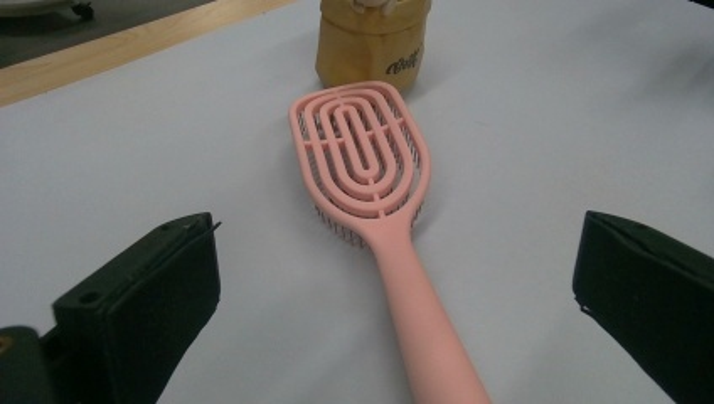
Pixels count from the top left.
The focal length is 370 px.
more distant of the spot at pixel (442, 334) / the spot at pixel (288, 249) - the spot at pixel (288, 249)
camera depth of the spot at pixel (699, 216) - 23.4 centimeters
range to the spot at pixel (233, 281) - 19.6 centimeters
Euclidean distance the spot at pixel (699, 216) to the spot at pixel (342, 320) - 23.9 centimeters
